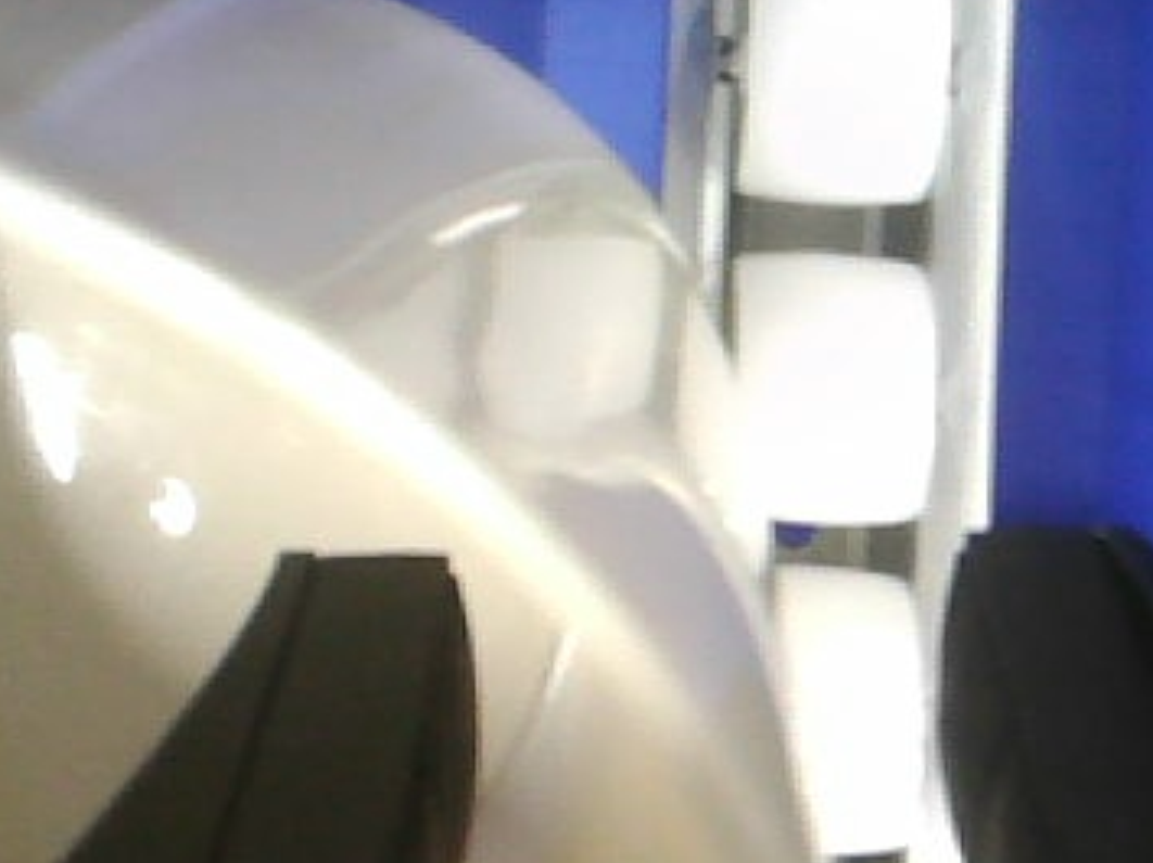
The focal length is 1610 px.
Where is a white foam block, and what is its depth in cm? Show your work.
Pixel: (845, 92)
Opposite edges: (748, 64), (950, 74)
Apparent size = √((950 - 748)² + (74 - 64)²) = 202 px
Real size ≈ 2.4 cm
Distance = focal length · real size / apparent size = 1610 · 2.4 / 202 = 19.1 cm
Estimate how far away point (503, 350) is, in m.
0.102
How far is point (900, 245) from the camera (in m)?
0.196
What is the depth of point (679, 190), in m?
0.206
